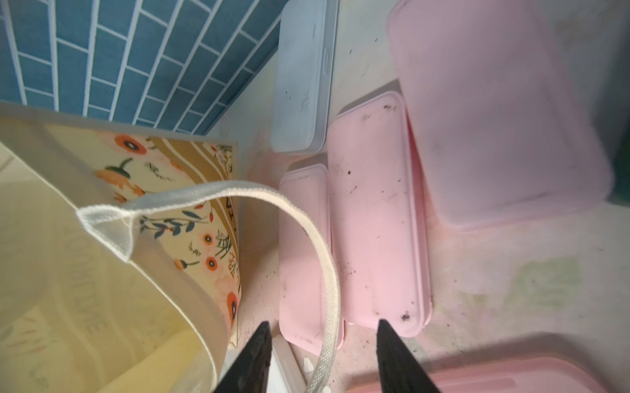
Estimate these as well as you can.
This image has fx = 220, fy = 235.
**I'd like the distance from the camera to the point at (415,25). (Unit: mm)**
I'd estimate 188 millimetres.

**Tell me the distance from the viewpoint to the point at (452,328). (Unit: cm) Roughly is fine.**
About 18 centimetres from the camera.

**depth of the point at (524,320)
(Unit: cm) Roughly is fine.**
Looks like 16 centimetres.

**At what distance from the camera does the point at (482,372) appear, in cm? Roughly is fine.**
I'd estimate 17 centimetres.

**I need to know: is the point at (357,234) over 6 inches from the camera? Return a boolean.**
true

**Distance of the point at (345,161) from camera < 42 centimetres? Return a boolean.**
true

